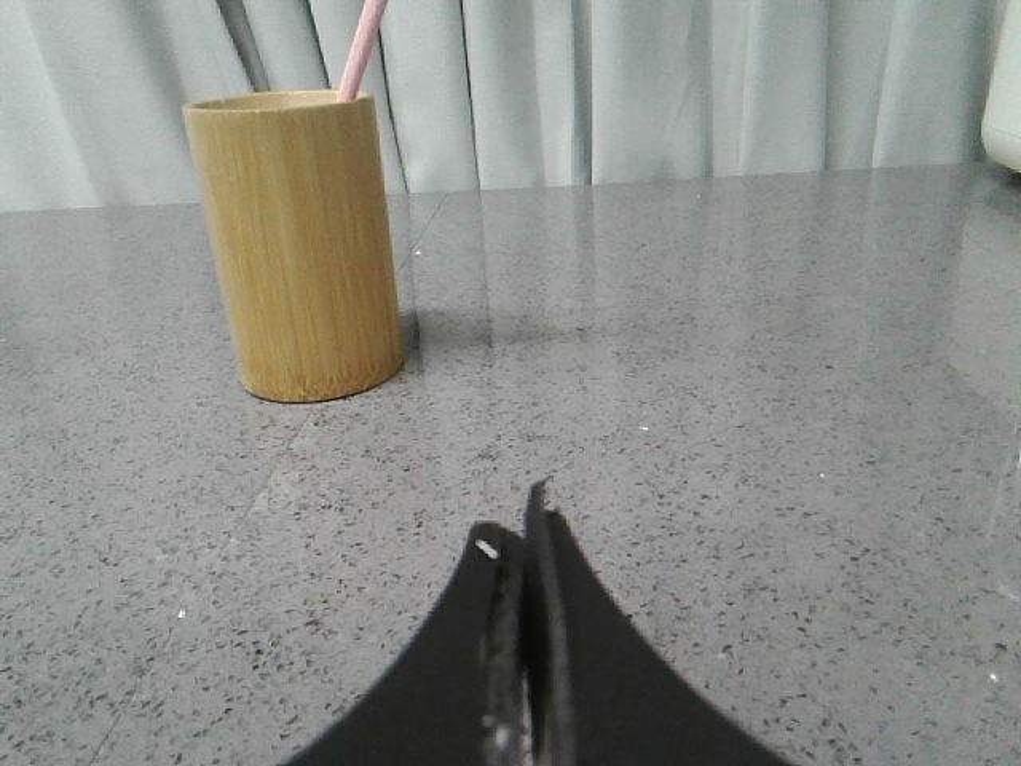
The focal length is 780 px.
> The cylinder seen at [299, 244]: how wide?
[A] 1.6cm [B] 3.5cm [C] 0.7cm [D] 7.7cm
[D]
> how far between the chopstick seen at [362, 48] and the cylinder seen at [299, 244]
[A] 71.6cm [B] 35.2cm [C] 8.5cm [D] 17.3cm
[C]
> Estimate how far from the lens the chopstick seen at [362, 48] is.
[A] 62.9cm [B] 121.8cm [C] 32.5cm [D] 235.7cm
[C]
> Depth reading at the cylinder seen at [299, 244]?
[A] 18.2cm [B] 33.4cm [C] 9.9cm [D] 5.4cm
[B]
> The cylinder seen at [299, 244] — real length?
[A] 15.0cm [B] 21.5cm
[A]
